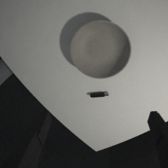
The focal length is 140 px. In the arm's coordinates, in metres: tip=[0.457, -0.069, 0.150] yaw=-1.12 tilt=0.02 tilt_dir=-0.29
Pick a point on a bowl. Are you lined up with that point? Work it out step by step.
Bowl: at (100, 49)
Where the gripper would land: (99, 45)
Gap right in the picture ≈ 0.004 m
Gap up in the picture ≈ -0.011 m
Picture right, in the arm's axes = (cos(yaw), sin(yaw)) = (cos(-1.12), sin(-1.12)) = (0.436, -0.900)
Picture up, in the arm's axes = (-sin(yaw), cos(yaw)) = (0.900, 0.436)
Move = gap right × picture right + gap up × picture up = 0.004 × (0.436, -0.900) + (-0.011) × (0.900, 0.436) = (-0.008, -0.008) m
New position = tip + move = (0.457, -0.069) + (-0.008, -0.008) = (0.449, -0.077) m
Length of the move = √((-0.008)² + (-0.008)²) = 0.011 m
Lined up (within 0.02 m)? 0.011 < 0.02, so yes
